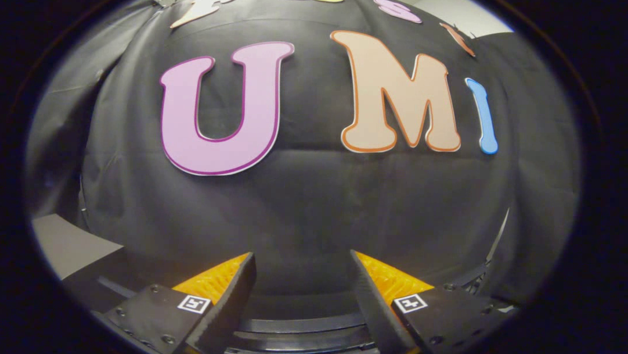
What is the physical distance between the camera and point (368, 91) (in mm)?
300

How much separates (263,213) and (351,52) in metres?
0.379

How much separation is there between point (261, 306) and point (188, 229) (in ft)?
0.878

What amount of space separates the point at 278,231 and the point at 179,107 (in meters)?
0.333

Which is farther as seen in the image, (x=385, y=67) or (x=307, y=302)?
(x=307, y=302)

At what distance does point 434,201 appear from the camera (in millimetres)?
342

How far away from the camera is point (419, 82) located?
0.308m

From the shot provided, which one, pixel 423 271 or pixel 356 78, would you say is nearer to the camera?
pixel 356 78

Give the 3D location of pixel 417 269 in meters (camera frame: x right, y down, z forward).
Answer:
(0.255, 0.255, 0.361)

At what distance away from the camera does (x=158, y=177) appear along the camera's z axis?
11.31 inches

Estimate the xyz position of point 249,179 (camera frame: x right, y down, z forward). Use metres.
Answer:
(-0.107, 0.004, 0.303)

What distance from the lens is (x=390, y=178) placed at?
1.065 feet

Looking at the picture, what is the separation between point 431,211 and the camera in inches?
13.55

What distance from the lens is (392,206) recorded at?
33.2cm

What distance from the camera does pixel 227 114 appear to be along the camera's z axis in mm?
289

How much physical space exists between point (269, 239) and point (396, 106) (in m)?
0.365

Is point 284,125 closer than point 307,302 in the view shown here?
Yes
